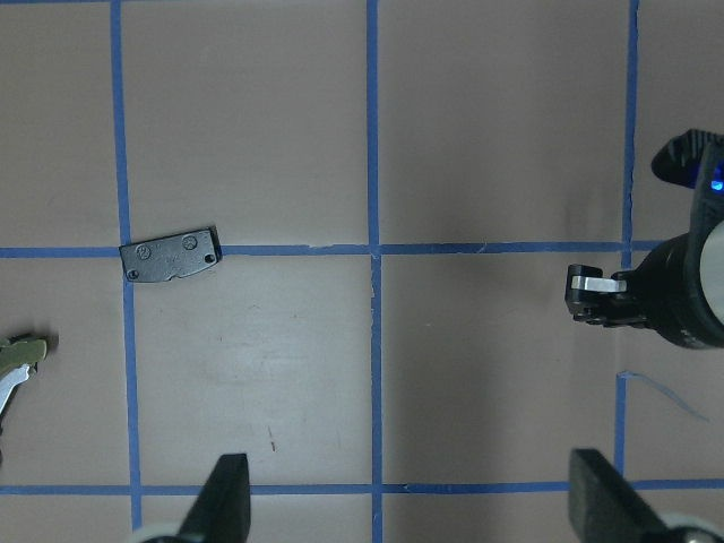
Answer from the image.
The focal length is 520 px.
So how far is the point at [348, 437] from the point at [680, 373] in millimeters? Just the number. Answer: 332
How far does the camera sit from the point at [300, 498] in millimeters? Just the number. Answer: 525
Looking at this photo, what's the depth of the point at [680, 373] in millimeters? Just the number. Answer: 515
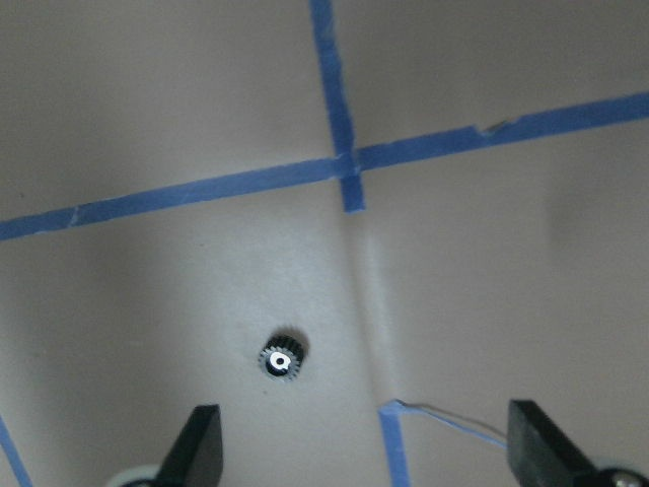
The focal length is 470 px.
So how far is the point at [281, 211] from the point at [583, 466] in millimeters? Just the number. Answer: 151
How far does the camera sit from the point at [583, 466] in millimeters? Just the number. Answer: 110
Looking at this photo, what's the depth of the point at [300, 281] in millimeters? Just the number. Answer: 228
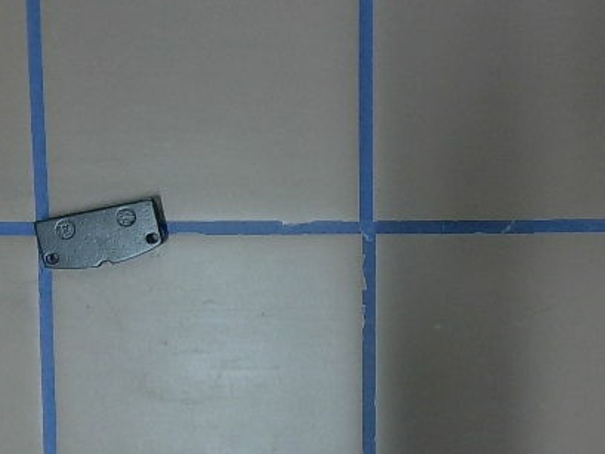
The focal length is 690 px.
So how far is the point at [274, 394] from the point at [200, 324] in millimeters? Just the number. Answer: 76
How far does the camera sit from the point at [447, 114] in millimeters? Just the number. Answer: 496
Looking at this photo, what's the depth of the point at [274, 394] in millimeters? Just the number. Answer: 515
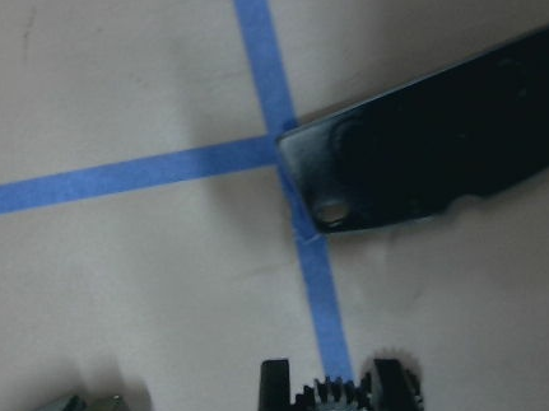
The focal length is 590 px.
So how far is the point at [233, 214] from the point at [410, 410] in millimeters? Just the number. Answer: 89
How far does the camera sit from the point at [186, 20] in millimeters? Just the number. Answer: 176
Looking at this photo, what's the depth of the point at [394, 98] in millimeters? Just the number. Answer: 168
